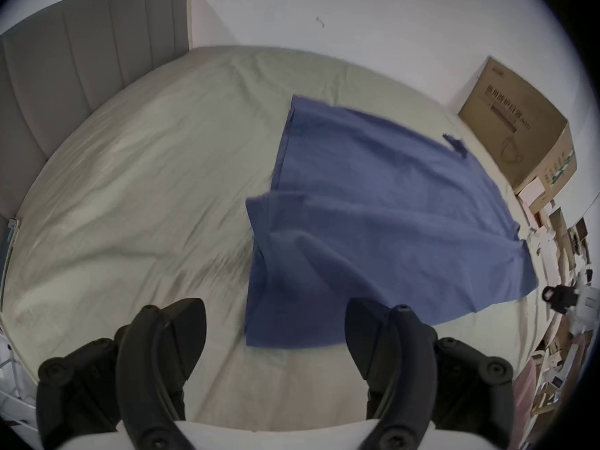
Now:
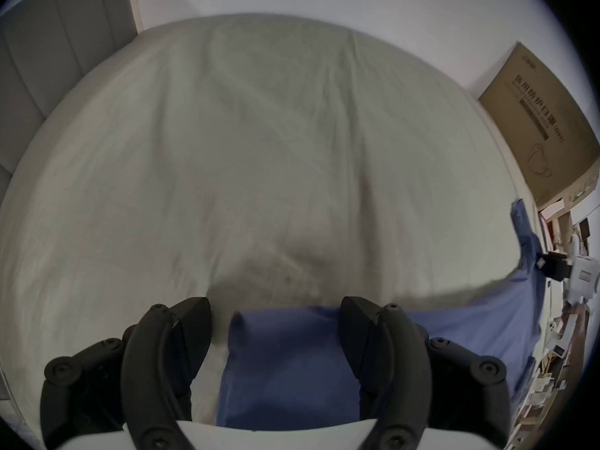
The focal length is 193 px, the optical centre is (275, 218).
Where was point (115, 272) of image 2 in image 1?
[230, 122]
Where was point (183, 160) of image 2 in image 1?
[263, 99]
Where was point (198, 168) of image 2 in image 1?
[271, 102]
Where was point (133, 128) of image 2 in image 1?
[230, 88]
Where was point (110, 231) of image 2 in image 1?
[226, 113]
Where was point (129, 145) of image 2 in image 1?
[230, 93]
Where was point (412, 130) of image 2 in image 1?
[376, 109]
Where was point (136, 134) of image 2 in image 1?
[233, 90]
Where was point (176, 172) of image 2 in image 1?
[261, 102]
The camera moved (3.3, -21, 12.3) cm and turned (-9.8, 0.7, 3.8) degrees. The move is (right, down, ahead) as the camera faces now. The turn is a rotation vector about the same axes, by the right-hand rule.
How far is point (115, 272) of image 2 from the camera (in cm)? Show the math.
In image 1: (230, 122)
Lens distortion: too large to triangulate
Depth: about 10.1 cm
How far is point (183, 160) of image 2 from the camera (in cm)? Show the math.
In image 1: (263, 99)
Lens distortion: too large to triangulate
Depth: about 13.7 cm
